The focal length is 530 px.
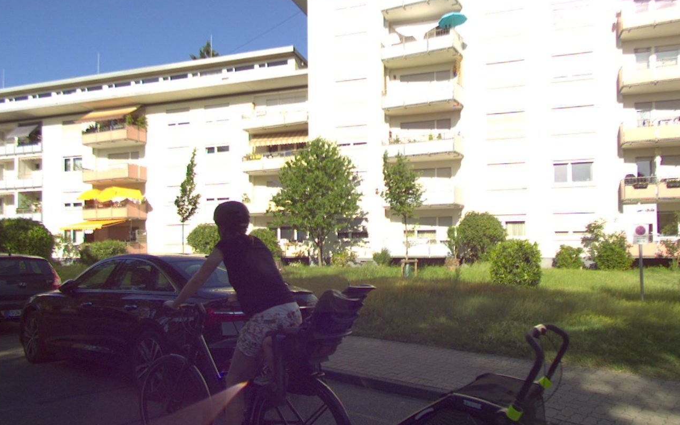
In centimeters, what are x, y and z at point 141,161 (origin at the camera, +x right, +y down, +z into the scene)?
(-1493, -368, 4004)

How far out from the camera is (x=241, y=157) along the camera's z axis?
36.9 meters

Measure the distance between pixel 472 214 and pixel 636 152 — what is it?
864cm

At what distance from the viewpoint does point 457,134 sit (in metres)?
30.7

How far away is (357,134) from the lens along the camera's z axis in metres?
32.4

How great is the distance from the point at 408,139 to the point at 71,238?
79.6 feet

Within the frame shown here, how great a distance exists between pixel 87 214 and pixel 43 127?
29.9ft

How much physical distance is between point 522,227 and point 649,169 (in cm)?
839

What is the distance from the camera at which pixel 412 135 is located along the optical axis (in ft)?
104

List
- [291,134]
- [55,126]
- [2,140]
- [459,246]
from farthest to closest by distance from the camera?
1. [2,140]
2. [55,126]
3. [291,134]
4. [459,246]

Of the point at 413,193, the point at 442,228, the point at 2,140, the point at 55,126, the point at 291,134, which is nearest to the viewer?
the point at 413,193

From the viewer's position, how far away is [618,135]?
2766 cm

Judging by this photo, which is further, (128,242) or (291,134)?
(128,242)

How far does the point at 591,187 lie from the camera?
91.8ft

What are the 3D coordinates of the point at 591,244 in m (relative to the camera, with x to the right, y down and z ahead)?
(13.16, 1.64, 27.81)

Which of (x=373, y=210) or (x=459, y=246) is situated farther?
(x=373, y=210)

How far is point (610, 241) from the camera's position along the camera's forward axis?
2555 centimetres

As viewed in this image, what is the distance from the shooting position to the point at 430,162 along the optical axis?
29.3 m

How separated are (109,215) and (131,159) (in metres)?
4.56

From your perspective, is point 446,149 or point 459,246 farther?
point 446,149

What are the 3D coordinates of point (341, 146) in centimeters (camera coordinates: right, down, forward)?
(9, -392, 3270)

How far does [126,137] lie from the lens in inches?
1501

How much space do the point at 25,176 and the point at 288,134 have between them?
2510 cm
